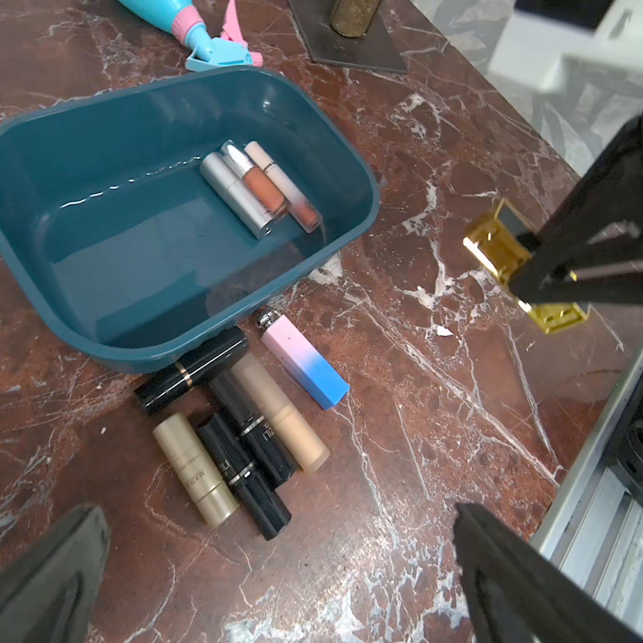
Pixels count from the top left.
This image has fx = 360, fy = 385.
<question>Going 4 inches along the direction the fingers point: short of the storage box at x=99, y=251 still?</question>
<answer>yes</answer>
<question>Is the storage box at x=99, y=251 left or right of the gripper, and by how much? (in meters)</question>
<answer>0.129 to the left</answer>
